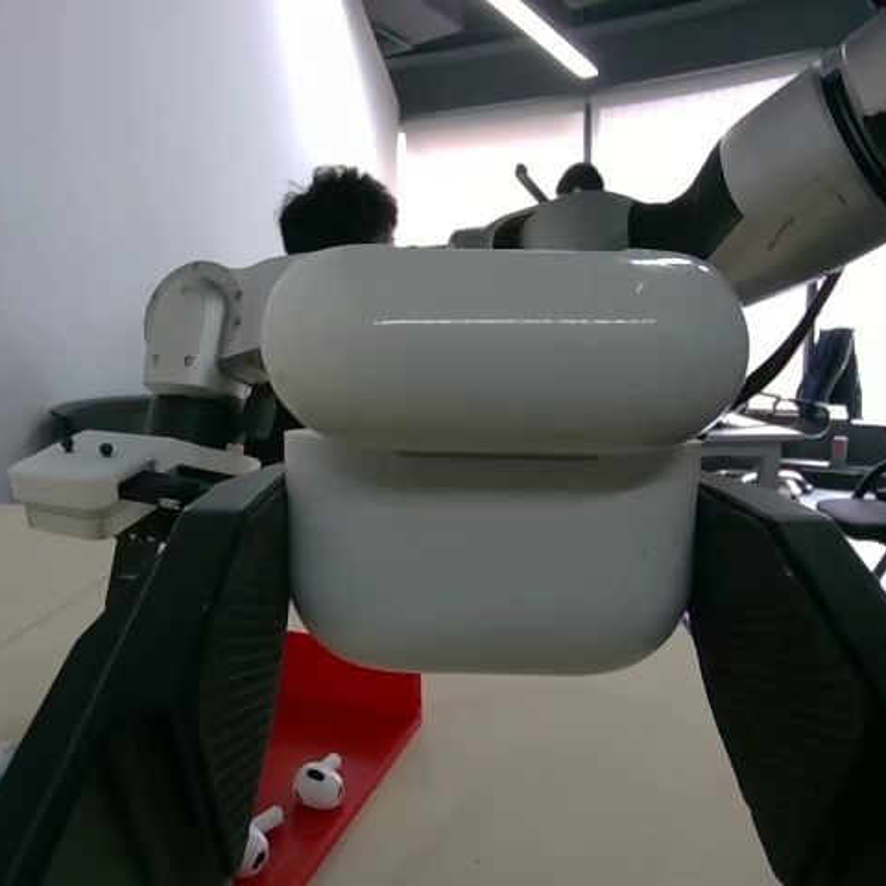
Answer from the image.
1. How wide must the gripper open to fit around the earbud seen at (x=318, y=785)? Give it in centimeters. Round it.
2 centimeters
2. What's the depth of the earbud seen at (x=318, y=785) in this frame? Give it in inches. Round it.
11 inches
